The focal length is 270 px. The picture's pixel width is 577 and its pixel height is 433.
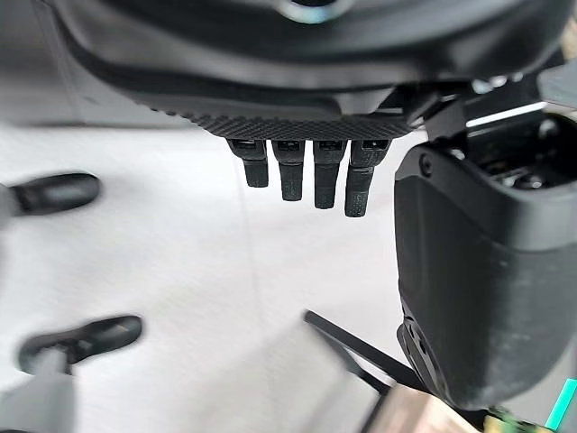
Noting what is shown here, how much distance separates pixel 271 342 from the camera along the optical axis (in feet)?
2.212

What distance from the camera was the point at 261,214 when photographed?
64.1 cm

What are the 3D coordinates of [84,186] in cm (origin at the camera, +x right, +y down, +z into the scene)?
(-36.6, -6.8, 45.4)

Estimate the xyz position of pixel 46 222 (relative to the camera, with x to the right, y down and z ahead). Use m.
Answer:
(-0.414, -0.007, 0.435)

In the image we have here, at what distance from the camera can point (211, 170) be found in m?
0.570

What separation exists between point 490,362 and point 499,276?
0.023m

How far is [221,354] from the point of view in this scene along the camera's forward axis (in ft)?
1.978

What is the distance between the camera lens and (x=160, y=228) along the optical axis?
1.716 feet

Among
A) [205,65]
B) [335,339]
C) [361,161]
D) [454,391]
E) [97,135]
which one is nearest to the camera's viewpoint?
[205,65]

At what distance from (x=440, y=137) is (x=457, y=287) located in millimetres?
35

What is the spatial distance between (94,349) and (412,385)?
552 mm

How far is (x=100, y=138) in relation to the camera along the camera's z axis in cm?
46.6

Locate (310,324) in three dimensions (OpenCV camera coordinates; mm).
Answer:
(21, 257, 715)

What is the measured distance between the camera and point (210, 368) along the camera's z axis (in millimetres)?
591

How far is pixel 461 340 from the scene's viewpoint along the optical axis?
6.6cm

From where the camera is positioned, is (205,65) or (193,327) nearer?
(205,65)

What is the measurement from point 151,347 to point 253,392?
10.72 inches

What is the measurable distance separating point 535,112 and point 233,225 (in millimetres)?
585

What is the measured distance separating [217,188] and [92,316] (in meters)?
0.319

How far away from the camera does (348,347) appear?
24.32 inches

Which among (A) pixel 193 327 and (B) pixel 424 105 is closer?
(B) pixel 424 105

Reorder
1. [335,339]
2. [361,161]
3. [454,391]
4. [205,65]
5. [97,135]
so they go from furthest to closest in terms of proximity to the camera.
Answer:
1. [335,339]
2. [97,135]
3. [361,161]
4. [454,391]
5. [205,65]

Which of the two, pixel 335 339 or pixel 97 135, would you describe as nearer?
pixel 97 135
